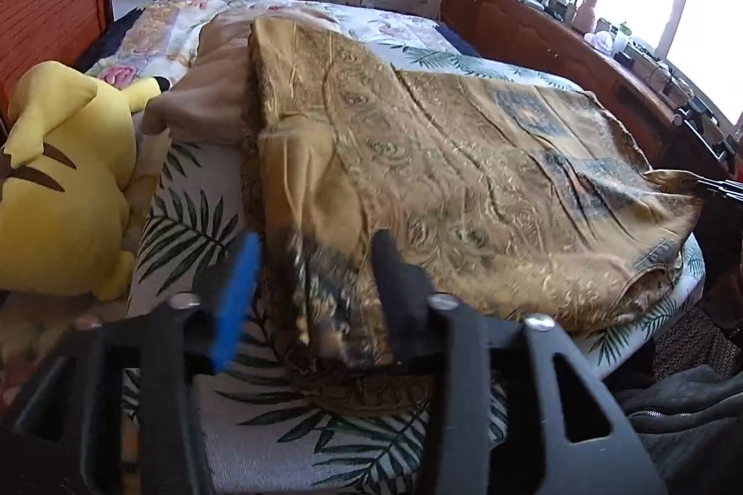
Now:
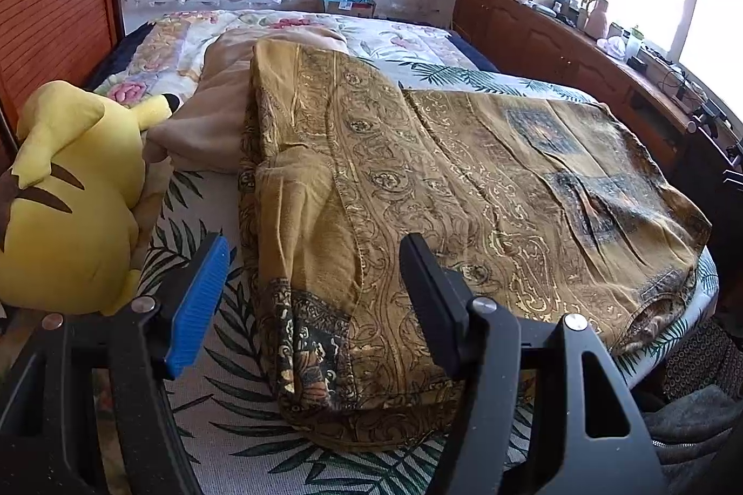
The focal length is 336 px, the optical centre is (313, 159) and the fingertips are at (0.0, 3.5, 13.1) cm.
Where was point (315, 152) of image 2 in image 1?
[315, 121]
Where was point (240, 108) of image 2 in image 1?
[240, 80]
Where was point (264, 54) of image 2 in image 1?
[263, 30]
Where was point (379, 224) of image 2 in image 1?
[381, 184]
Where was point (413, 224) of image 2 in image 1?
[413, 186]
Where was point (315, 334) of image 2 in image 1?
[326, 285]
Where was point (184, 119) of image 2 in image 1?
[183, 91]
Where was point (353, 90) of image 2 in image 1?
[348, 67]
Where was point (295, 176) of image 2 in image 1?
[298, 138]
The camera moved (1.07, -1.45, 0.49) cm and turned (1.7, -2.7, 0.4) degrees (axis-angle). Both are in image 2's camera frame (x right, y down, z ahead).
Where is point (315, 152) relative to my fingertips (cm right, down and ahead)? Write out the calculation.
Same point in image 1: (315, 121)
Lens distortion: small
With the camera's turn undone = (315, 121) rotated by (-1.7, 2.7, -0.4) degrees = (331, 131)
Parallax in y = 131 − 152 = -21 px
Pixels from centre = 131 − 159 = -28 px
Depth = (focal length × move down − pixels from centre × move ahead) / parallax = (336 × (-1.45) − (-28) × 0.49) / (-21) = (-487.2 − (-13.72)) / (-21) = -473.48 / (-21) = 22.5 cm
Right of the camera = (x − centre x) × depth / focal length = (315 − 313) × 22.5 / 336 = 0.1 cm
Down from the camera = (y − centre y) × depth / focal length = (152 − 159) × 22.5 / 336 = -0.5 cm
From the fingertips = (right, down, depth) − fingertips = (0.1, -0.5, 22.5) − (0.0, 3.5, 13.1) = (0.1, -4.0, 9.4) cm
Is that point where the fingertips would close? no
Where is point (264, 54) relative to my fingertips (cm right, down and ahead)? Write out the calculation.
Same point in image 1: (263, 30)
Lens distortion: too large to triangulate
Depth ≈ 27.4 cm
Right of the camera ≈ -4.2 cm
Down from the camera ≈ -8.9 cm
From the fingertips = (right, down, depth) − fingertips = (-4.2, -8.9, 27.4) − (0.0, 3.5, 13.1) = (-4.2, -12.4, 14.3) cm
Is that point where the fingertips would close? no
